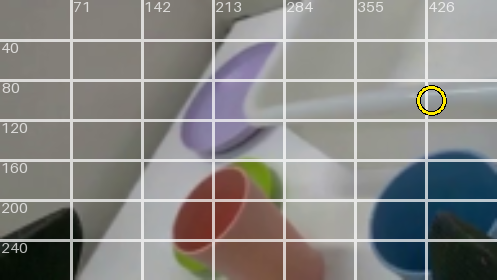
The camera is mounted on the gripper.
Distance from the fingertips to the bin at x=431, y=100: 28.5 cm.
